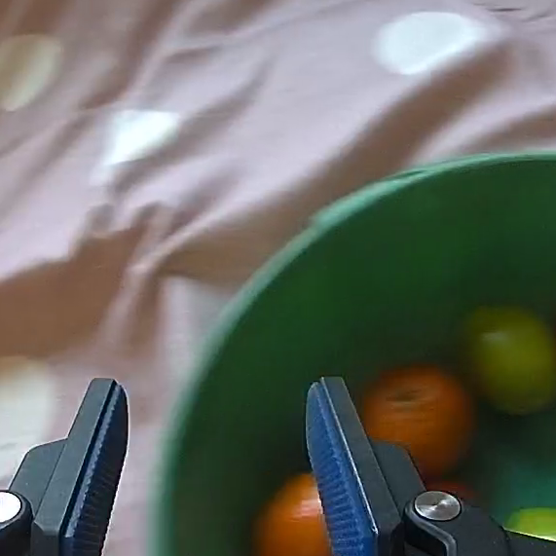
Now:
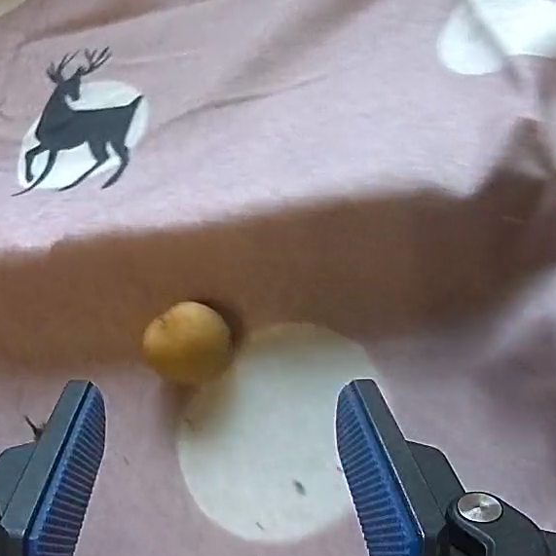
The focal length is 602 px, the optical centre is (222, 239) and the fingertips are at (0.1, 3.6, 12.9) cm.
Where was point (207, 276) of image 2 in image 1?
out of view
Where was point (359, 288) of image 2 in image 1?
[32, 327]
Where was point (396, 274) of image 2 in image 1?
[48, 314]
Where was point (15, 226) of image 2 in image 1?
out of view
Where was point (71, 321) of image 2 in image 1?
out of view
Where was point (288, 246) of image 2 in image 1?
out of view
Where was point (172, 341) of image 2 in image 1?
out of view
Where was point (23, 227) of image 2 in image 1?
out of view
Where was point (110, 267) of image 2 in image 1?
out of view
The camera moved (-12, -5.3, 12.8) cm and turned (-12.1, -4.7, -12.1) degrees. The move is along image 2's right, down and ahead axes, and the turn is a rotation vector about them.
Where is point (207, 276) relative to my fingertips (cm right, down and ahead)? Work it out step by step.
Match in image 1: out of view, so can't triangulate
Depth ≈ 19.6 cm
Right of the camera = (x − centre x) × depth / focal length = (207 − 222) × 19.6 / 602 = -0.5 cm
Down from the camera = (y − centre y) × depth / focal length = (276 − 239) × 19.6 / 602 = 1.2 cm
Offset = (right, down, depth) − fingertips = (-0.5, 1.2, 19.6) − (0.1, 3.6, 12.9) = (-0.6, -2.4, 6.7) cm
Would closing now pinch that exact spot? no
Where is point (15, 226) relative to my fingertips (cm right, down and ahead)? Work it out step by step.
Match in image 1: out of view, so can't triangulate
Depth ≈ 21.6 cm
Right of the camera ≈ -7.8 cm
Down from the camera ≈ -0.5 cm
Offset = (right, down, depth) − fingertips = (-7.8, -0.5, 21.6) − (0.1, 3.6, 12.9) = (-7.9, -4.1, 8.7) cm
Would closing now pinch that exact spot? no
